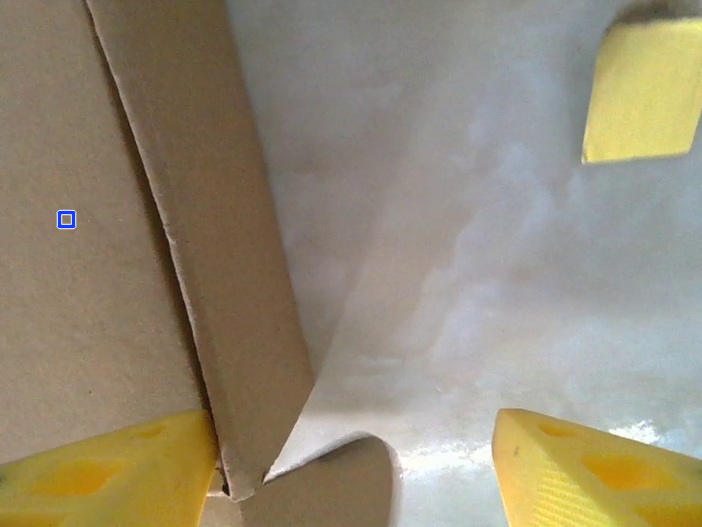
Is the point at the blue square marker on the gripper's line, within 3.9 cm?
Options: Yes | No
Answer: No
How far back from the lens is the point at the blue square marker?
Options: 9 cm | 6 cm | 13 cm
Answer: 9 cm
